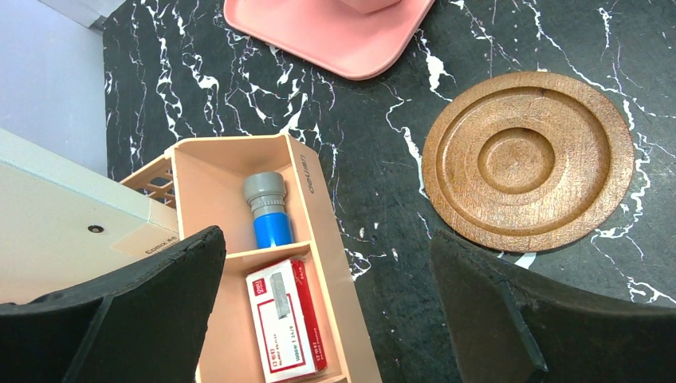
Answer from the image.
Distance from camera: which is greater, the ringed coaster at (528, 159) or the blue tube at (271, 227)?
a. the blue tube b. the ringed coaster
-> a
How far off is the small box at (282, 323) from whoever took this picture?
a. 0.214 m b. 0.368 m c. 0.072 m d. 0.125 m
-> a
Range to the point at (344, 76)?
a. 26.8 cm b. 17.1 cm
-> a
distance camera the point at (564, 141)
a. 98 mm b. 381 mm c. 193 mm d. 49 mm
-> c
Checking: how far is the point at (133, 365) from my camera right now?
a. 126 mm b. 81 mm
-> b
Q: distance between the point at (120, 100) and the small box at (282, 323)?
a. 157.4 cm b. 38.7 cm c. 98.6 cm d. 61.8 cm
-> b
